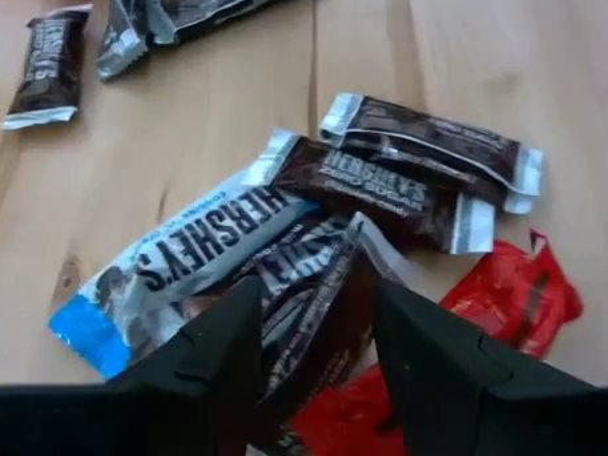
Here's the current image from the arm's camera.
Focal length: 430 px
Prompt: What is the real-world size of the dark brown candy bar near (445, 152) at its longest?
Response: about 7.6 cm

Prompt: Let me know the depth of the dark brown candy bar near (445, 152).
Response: about 14.7 cm

